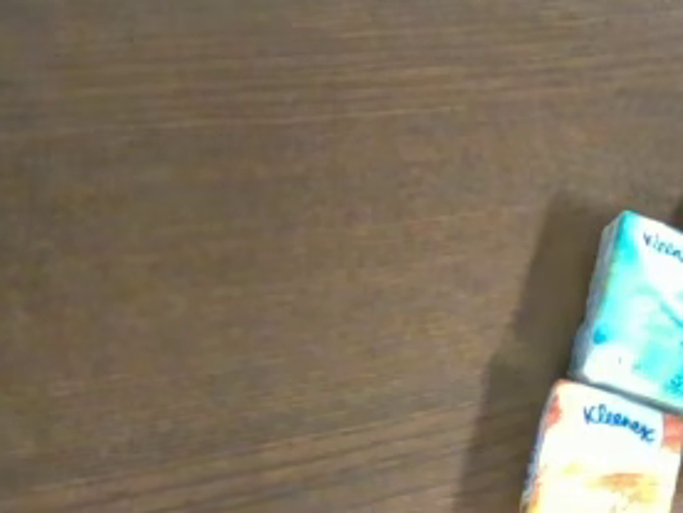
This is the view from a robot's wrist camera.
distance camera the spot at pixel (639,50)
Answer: 397 mm
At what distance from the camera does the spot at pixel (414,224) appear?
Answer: 364 mm
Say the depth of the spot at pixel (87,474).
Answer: 327 mm
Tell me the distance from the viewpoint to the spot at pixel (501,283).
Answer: 360 mm
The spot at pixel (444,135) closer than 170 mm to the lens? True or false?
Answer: false
